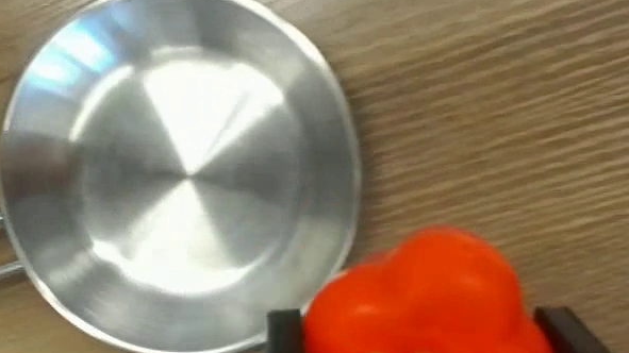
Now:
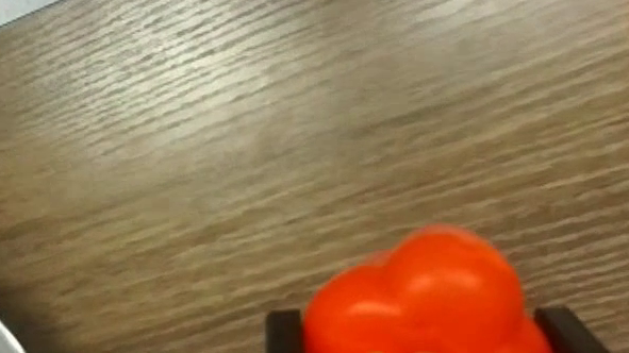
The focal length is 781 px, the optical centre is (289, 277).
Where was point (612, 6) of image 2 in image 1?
out of view
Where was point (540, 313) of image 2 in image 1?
on the gripper
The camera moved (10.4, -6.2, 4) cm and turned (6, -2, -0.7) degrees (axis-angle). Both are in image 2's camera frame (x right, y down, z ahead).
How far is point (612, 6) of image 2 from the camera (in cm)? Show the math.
Match in image 1: out of view, so can't triangulate
Depth by eye ≈ 23.7 cm
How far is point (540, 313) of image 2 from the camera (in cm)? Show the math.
Match in image 1: it moves with the camera, so can't triangulate
Depth by eye ≈ 16.9 cm
